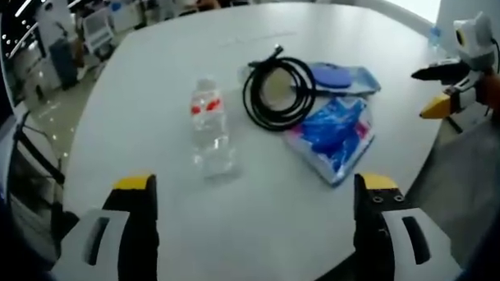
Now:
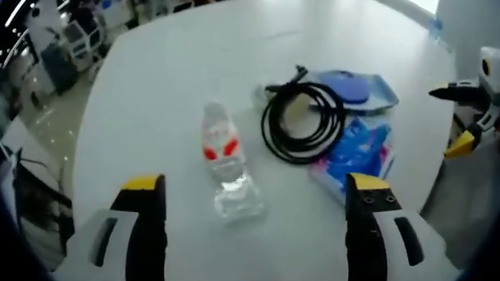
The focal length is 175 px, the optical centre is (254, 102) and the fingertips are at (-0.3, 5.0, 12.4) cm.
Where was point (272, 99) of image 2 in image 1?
[253, 73]
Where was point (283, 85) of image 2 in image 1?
[263, 62]
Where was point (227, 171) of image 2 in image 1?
[208, 134]
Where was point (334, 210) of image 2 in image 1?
[308, 176]
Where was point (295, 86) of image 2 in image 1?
[273, 62]
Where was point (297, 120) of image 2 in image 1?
[278, 97]
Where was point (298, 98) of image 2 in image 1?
[275, 72]
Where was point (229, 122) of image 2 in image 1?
[215, 90]
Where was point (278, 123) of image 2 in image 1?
[258, 95]
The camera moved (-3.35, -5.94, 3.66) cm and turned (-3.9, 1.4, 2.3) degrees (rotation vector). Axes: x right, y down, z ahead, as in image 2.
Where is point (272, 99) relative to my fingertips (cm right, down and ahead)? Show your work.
Match in image 1: (253, 73)
Lens distortion: small
With the camera's turn undone = (253, 73) rotated by (3.9, -1.4, -2.3) degrees = (247, 61)
Parallax in y = 61 - 99 = -38 px
Pixels from centre = 61 - 102 = -41 px
Depth = (focal length * move down - pixels from centre * move ahead) / parallax = (175 * (-5.94) - (-41) * 3.66) / (-38) = (-1039.5 - (-150.06)) / (-38) = -889.44 / (-38) = 23.4 cm
Right of the camera = (x - centre x) * depth / focal length = (272 - 254) * 23.4 / 175 = 2.4 cm
Down from the camera = (y - centre y) * depth / focal length = (99 - 102) * 23.4 / 175 = -0.4 cm
Offset = (right, down, depth) - fingertips = (2.4, -0.4, 23.4) - (-0.3, 5.0, 12.4) = (2.7, -5.4, 11.0) cm
Is that point where the fingertips would close? no
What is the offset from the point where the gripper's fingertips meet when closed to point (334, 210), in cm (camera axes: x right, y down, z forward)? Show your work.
Match in image 1: (308, 176)
Lens distortion: too large to triangulate
Depth ≈ 17.5 cm
Right of the camera ≈ 10.3 cm
Down from the camera ≈ 13.8 cm
Offset = (right, down, depth) - fingertips = (10.3, 13.8, 17.5) - (-0.3, 5.0, 12.4) = (10.6, 8.8, 5.1) cm
Is that point where the fingertips would close? no
